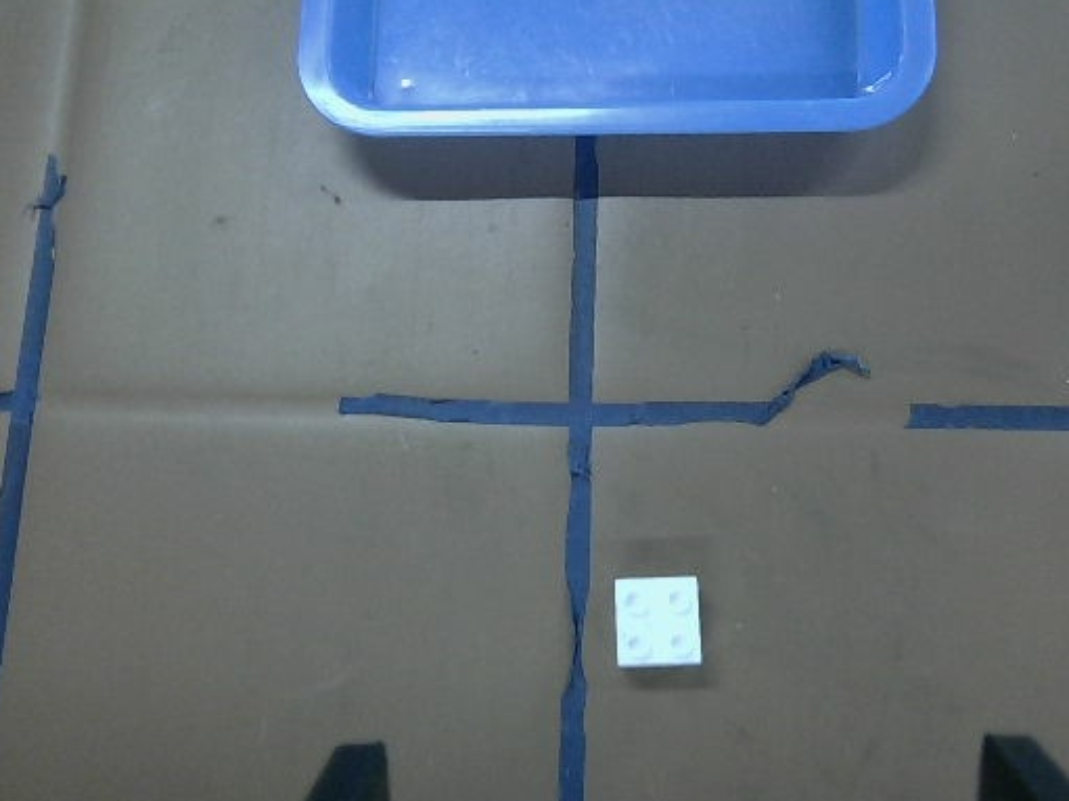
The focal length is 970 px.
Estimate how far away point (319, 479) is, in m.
0.41
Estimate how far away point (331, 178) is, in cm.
42.9
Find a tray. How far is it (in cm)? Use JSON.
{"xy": [446, 21], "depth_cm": 44.0}
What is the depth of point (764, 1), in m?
0.43
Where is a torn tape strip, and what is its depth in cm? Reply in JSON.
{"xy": [42, 266], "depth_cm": 42.8}
